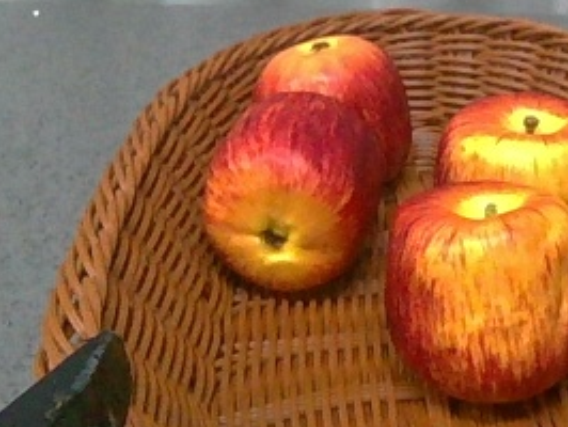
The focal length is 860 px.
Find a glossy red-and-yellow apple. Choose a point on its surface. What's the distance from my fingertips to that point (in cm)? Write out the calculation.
Where the fingertips would meet: pixel (471, 346), depth ≈ 10.2 cm
Glossy red-and-yellow apple: pixel (351, 69), depth ≈ 36.3 cm
Forward = object depth − fingertip depth = 36.3 − 10.2 = 26.1 cm
Right of the fingertips ≈ -2.8 cm
Down from the fingertips ≈ -6.3 cm
Straight-line distance = √(forward² + right² + down²) = √(26.1² + (-2.8)² + (-6.3)²) = 27.0 cm
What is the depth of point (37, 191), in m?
0.417
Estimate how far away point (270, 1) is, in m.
0.691
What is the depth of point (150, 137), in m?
0.333
